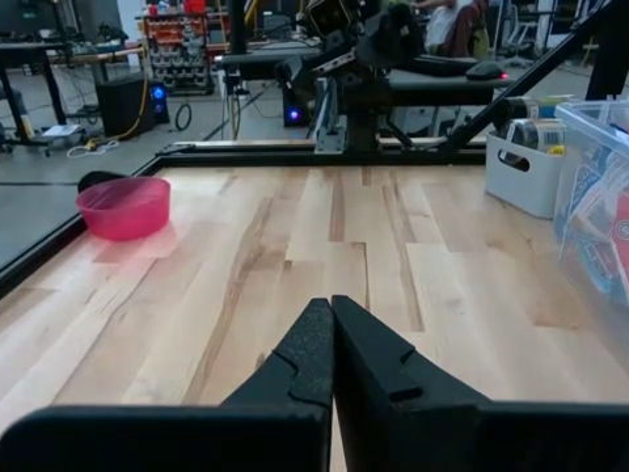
Question: Which is nearer in depth, the point at 112,63 or the point at 329,307?
1. the point at 329,307
2. the point at 112,63
Answer: 1

Question: Which is nearer in depth, the point at 22,188 or the point at 380,231?
1. the point at 380,231
2. the point at 22,188
Answer: 1

Question: Which is nearer in depth, the point at 36,331 or the point at 402,106?
1. the point at 36,331
2. the point at 402,106
Answer: 1

Question: What depth does the camera see the point at 13,378 at?
1. 58.3 cm
2. 111.9 cm
3. 30.4 cm
Answer: 3

